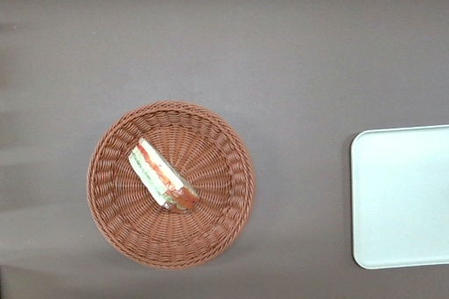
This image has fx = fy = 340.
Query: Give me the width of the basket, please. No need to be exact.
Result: 292 millimeters
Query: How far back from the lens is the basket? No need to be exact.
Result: 624 millimeters
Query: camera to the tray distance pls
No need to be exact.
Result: 643 millimeters
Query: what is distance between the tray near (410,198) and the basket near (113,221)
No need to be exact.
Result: 564 millimeters
